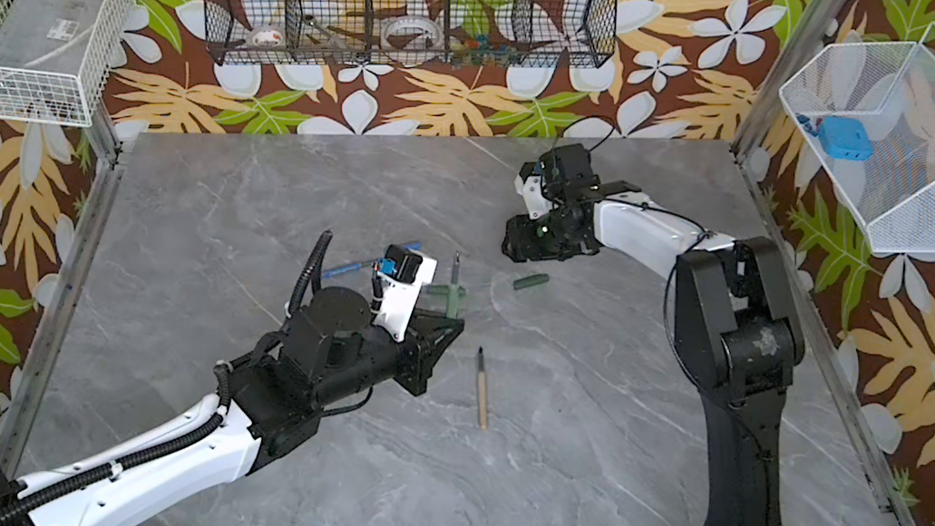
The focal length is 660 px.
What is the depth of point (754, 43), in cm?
109.2
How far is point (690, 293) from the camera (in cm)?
60.1
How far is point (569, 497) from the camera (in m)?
0.845
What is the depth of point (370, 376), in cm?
66.2
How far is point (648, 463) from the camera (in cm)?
87.0
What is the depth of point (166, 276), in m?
1.058
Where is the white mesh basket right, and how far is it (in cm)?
(931, 153), 82.4 cm
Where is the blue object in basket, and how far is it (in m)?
(846, 138), 0.872 m
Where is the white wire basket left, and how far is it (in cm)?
(34, 33), 87.4 cm
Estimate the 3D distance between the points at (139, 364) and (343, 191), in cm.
43.0
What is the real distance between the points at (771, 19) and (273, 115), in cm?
85.2
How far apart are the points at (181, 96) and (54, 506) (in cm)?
86.1
